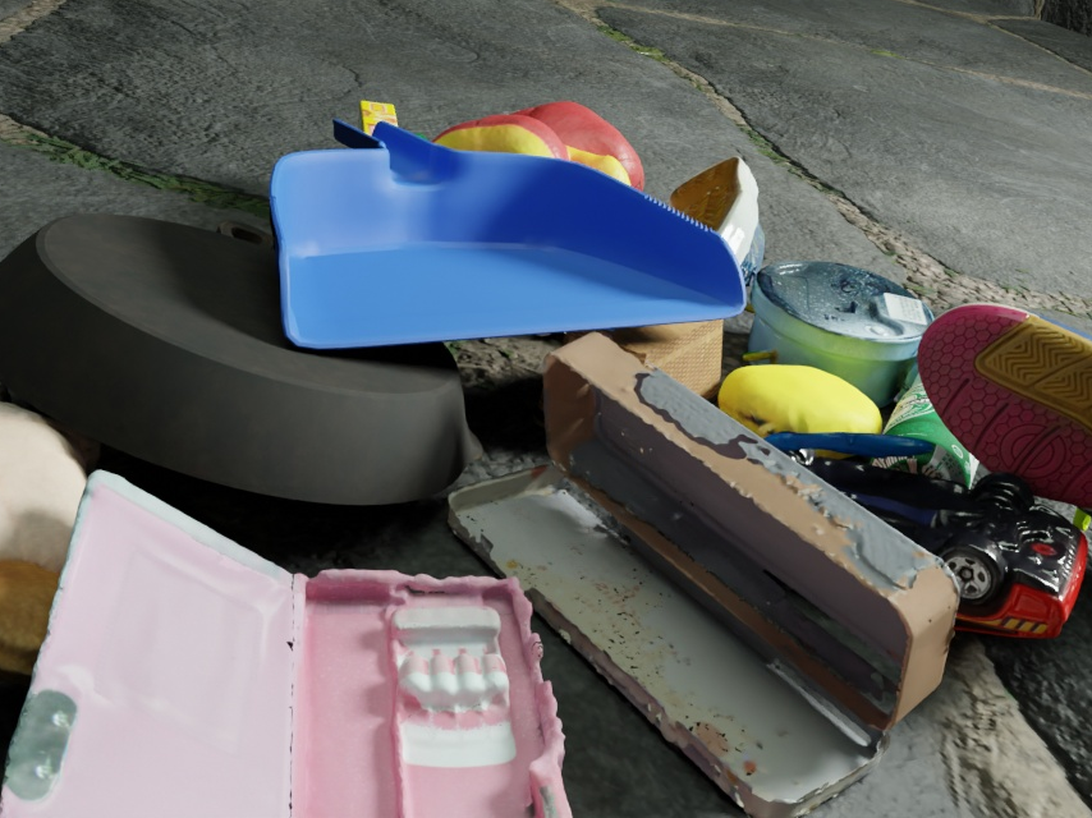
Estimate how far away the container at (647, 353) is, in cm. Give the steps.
Edges: (543, 414), (723, 325)
Physical size: about 11.1 cm
Apparent size = sqrt((723 - 543)^2 + (414 - 325)^2) = 201 px
Focal length: about 1170 px
Distance from the camera = focal length * physical size / apparent size = 1170 * 11.1 / 201 = 64.6 cm
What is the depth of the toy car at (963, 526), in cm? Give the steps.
Edges: (767, 439), (1059, 632)
Physical size: about 16.4 cm
Apparent size = sqrt((1059 - 767)^2 + (632 - 439)^2) = 350 px
Distance from the camera = focal length * physical size / apparent size = 1170 * 16.4 / 350 = 54.8 cm
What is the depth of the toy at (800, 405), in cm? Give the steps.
Edges: (718, 407), (873, 402)
Physical size: about 8.8 cm
Apparent size = sqrt((873 - 718)^2 + (407 - 402)^2) = 155 px
Distance from the camera = focal length * physical size / apparent size = 1170 * 8.8 / 155 = 66.4 cm
